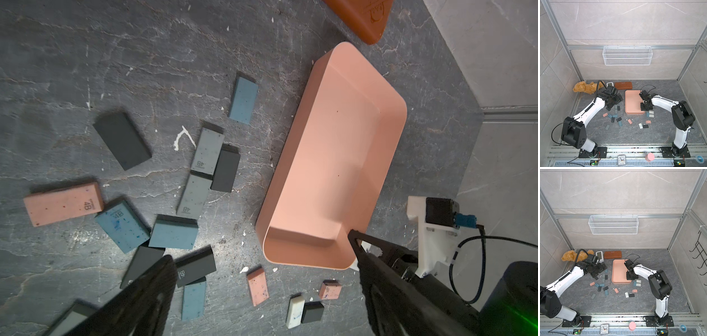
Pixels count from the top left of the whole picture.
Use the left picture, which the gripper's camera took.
How far from the camera would you say the storage box near (334, 162) is?
(1) 29.9 cm
(2) 11.3 cm
(3) 18.3 cm
(1)
The storage box near (334, 162) length?
(1) 27.5 cm
(2) 55.3 cm
(3) 13.7 cm
(1)
